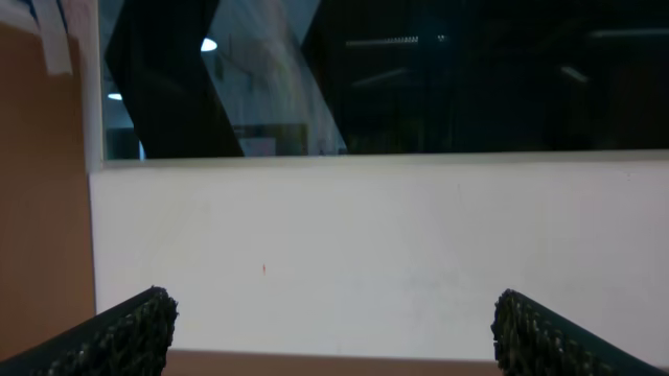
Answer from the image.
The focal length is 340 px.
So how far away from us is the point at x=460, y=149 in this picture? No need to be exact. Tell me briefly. The point at x=460, y=149 lies at roughly 25in from the camera.
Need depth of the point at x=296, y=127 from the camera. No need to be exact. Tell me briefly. Relative to the camera, the point at x=296, y=127 sits at a depth of 26in.
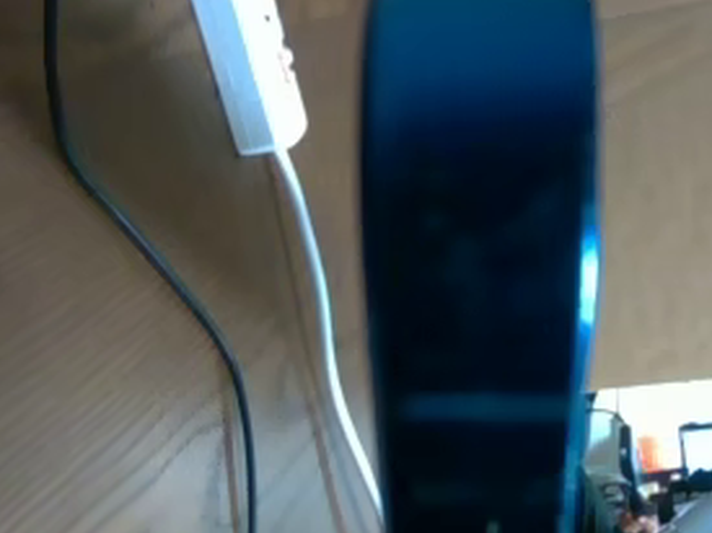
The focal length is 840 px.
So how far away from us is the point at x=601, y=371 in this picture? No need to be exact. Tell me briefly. The point at x=601, y=371 lies at roughly 37in from the camera.
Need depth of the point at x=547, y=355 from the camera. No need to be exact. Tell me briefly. Relative to the camera, the point at x=547, y=355 sits at a depth of 2in.
